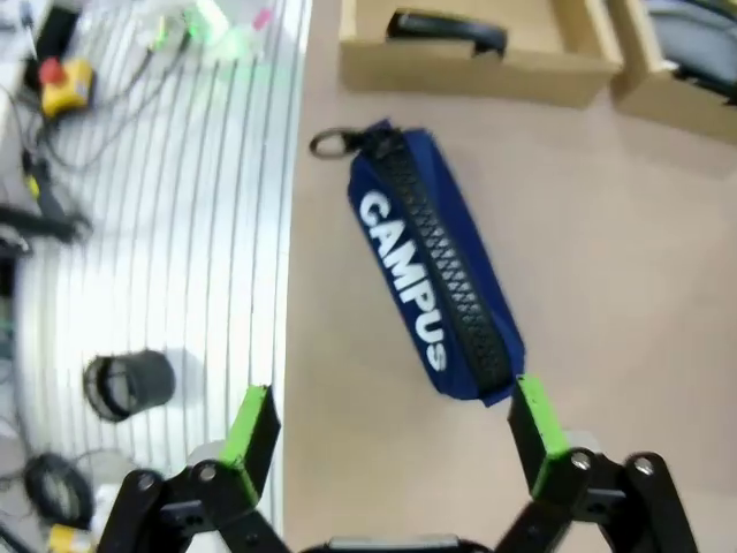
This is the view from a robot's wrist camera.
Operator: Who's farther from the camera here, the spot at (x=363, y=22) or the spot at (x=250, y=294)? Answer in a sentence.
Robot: That's the spot at (x=250, y=294).
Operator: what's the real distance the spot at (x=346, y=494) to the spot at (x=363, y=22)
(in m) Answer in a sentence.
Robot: It's about 0.461 meters.
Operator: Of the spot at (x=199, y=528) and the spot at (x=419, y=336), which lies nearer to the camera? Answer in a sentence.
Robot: Pretty sure it's the spot at (x=199, y=528).
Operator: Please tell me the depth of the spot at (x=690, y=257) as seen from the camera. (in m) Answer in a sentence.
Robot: The depth is 0.348 meters.
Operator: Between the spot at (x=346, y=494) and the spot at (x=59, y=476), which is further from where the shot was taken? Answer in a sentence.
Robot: That would be the spot at (x=59, y=476).
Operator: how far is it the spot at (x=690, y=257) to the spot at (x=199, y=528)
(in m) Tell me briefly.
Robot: About 0.466 meters.
